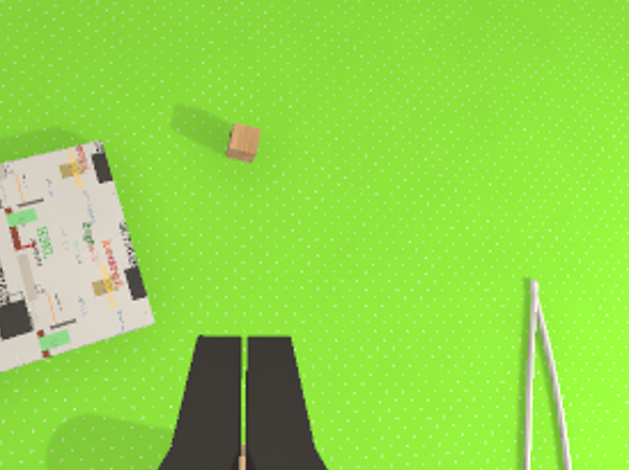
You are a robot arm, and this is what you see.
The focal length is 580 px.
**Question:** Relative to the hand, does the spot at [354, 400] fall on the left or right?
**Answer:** Right.

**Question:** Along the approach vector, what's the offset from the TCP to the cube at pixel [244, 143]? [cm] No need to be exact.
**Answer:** 36cm.

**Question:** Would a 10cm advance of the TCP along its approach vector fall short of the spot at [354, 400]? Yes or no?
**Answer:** Yes.

